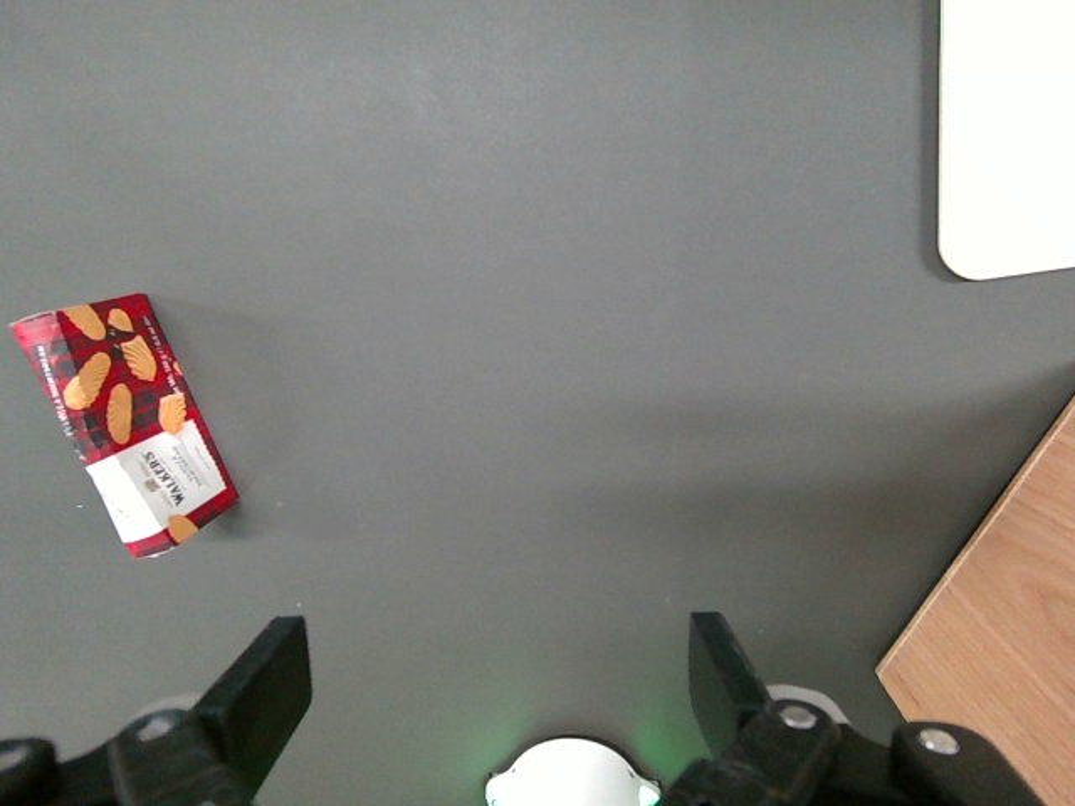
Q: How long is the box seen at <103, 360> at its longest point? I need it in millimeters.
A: 209 millimeters.
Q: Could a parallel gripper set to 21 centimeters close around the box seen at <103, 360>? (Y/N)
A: Y.
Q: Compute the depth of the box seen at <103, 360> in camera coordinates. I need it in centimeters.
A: 53.4 centimeters.
